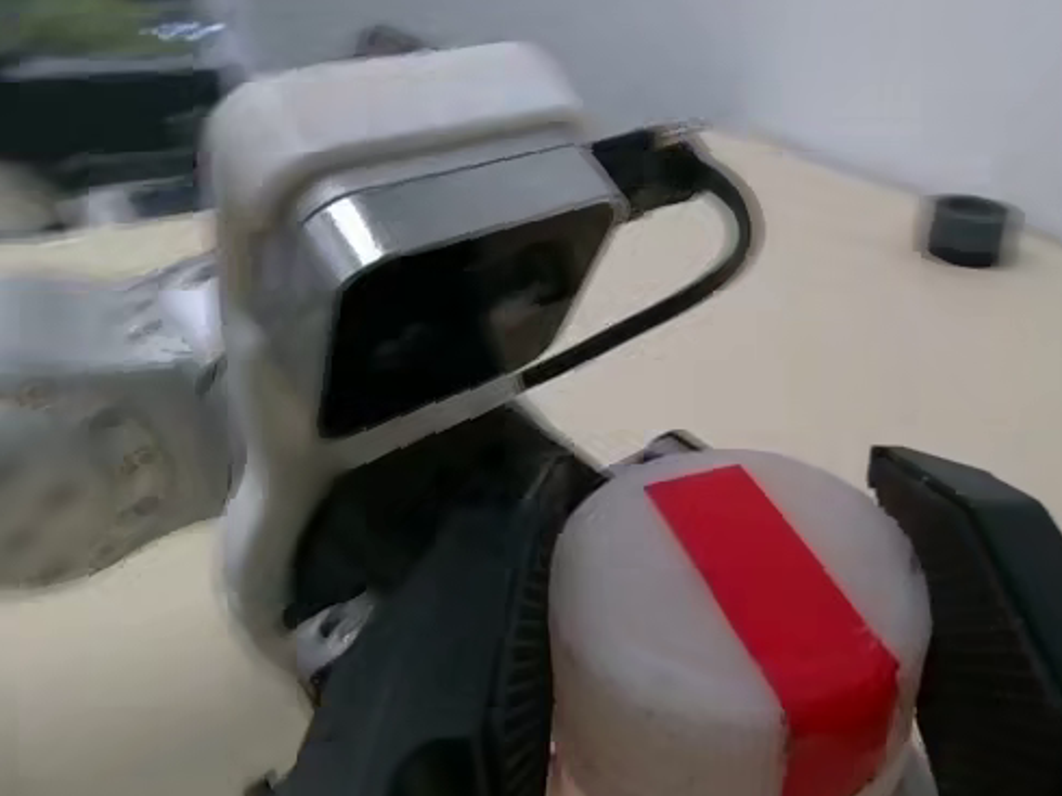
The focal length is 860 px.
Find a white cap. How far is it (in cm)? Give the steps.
Position in the image: (742, 623)
Opposite edges: (553, 658), (922, 658)
Span in the image = 922 - 553 = 369 px
Actual span ≈ 3.4 cm
Depth = focal length · actual span / span in the image = 860 · 3.4 / 369 = 7.9 cm
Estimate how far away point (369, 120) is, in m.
0.104
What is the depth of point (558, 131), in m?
0.117
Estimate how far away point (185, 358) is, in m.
0.183
